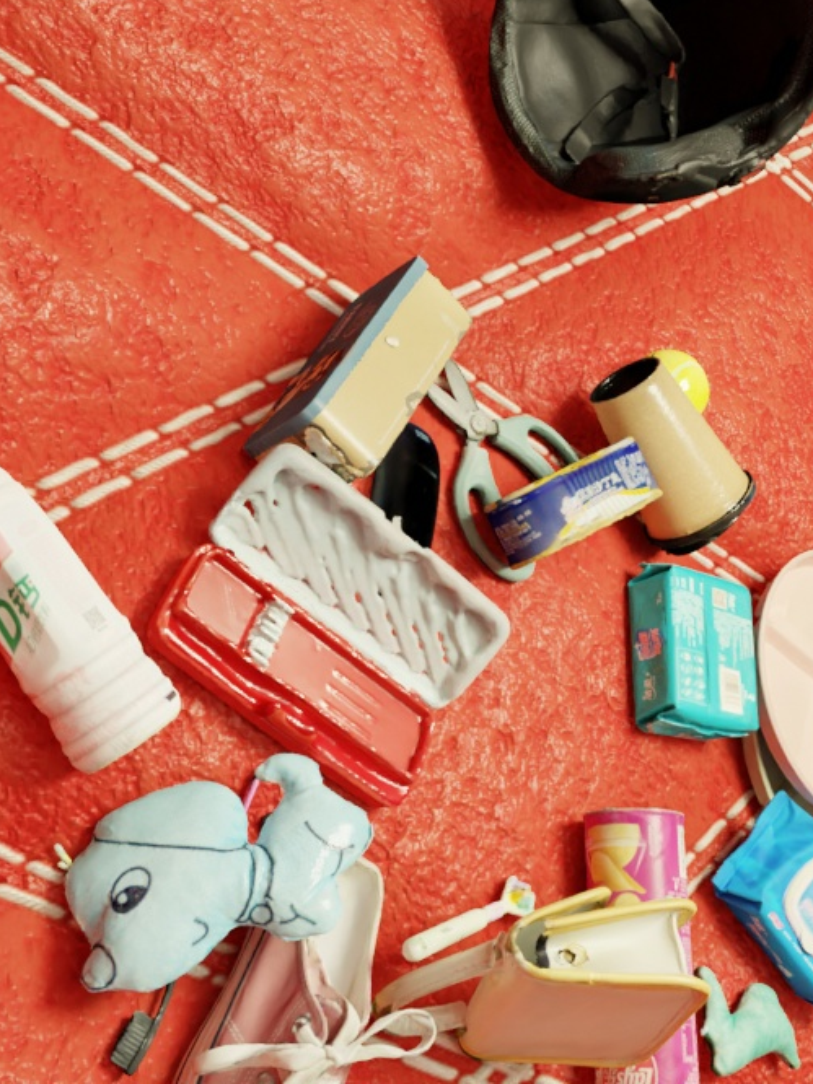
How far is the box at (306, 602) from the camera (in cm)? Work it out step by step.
Edges: (210, 524), (449, 703)
True size across the view: about 18.3 cm
Size in the image = sqrt((449 - 210)^2 + (703 - 524)^2) = 299 px
Focal length: about 1490 px
Distance from the camera = focal length * true size / size in the image = 1490 * 18.3 / 299 = 91.2 cm
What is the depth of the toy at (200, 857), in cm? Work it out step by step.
Edges: (71, 916), (368, 817)
True size across the view: about 16.8 cm
Size in the image = sqrt((368 - 71)^2 + (916 - 817)^2) = 313 px
Distance from the camera = focal length * true size / size in the image = 1490 * 16.8 / 313 = 80.0 cm
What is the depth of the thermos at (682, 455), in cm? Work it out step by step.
Edges: (602, 381), (720, 534)
True size across the view: about 14.7 cm
Size in the image = sqrt((720 - 602)^2 + (534 - 381)^2) = 193 px
Distance from the camera = focal length * true size / size in the image = 1490 * 14.7 / 193 = 113.5 cm
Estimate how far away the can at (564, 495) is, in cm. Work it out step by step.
Edges: (497, 540), (648, 466)
True size across the view: about 11.8 cm
Size in the image = sqrt((648 - 497)^2 + (540 - 466)^2) = 168 px
Distance from the camera = focal length * true size / size in the image = 1490 * 11.8 / 168 = 104.7 cm
